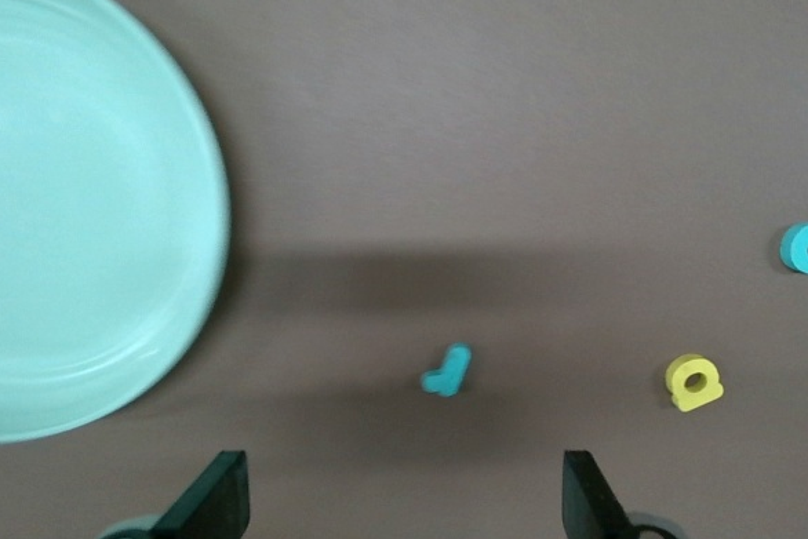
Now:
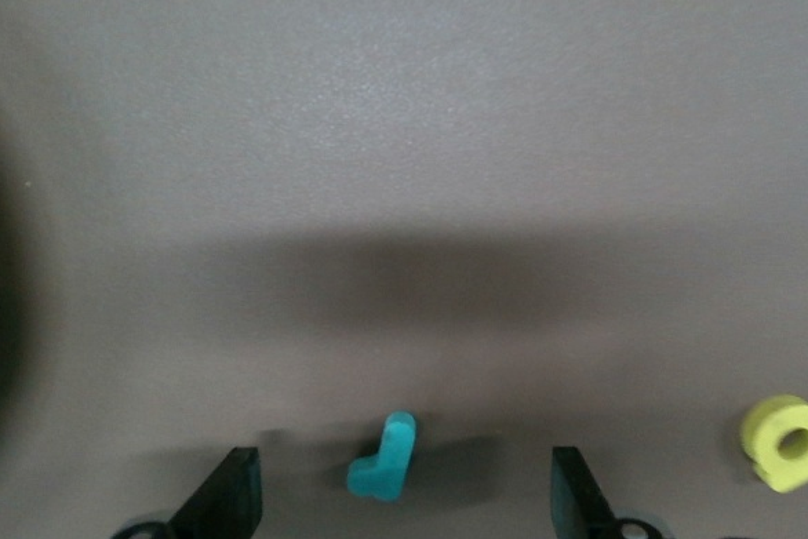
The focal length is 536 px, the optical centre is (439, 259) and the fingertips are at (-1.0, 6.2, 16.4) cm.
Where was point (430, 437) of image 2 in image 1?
[479, 359]
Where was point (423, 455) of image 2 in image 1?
[473, 369]
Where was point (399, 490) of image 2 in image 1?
[456, 388]
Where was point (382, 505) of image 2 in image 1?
[444, 397]
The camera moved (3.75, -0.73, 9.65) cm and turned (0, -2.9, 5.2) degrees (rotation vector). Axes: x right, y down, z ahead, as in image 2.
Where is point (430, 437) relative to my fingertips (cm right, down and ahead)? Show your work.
Match in image 1: (479, 359)
Lens distortion: small
Corrected for the turn = (479, 359) rotated by (0, 2.9, -5.2) degrees = (515, 354)
Parallax in x = 515 − 430 = 85 px
Pixels from centre = 515 − 439 = 76 px
Depth = (focal length × move right − pixels from centre × move ahead) / parallax = (536 × 3.75 − 76 × 9.65) / 85 = (2010 − 733.4) / 85 = 1276.6 / 85 = 15.0 cm
Right of the camera = (x − centre x) × depth / focal length = (430 − 439) × 15.0 / 536 = -0.3 cm
Down from the camera = (y − centre y) × depth / focal length = (437 − 259) × 15.0 / 536 = 5.0 cm
From the fingertips = (right, down, depth) − fingertips = (-0.3, 5.0, 15.0) − (-1.0, 6.2, 16.4) = (0.7, -1.2, -1.4) cm
Would closing now pinch that exact spot? maybe
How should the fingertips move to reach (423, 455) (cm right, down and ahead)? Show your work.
Match in image 1: (473, 369)
Lens distortion: small
Corrected for the turn = (473, 369) rotated by (0, 2.9, -5.2) degrees = (510, 365)
Parallax in y = 365 − 455 = -90 px
Pixels from centre = 365 − 259 = 106 px
Depth = (focal length × move down − pixels from centre × move ahead) / parallax = (536 × (-0.73) − 106 × 9.65) / (-90) = (-391.28 − 1022.9) / (-90) = -1414.18 / (-90) = 15.7 cm
Right of the camera = (x − centre x) × depth / focal length = (423 − 439) × 15.7 / 536 = -0.5 cm
Down from the camera = (y − centre y) × depth / focal length = (455 − 259) × 15.7 / 536 = 5.7 cm
From the fingertips = (right, down, depth) − fingertips = (-0.5, 5.7, 15.7) − (-1.0, 6.2, 16.4) = (0.5, -0.5, -0.7) cm
Would closing now pinch that exact spot? yes
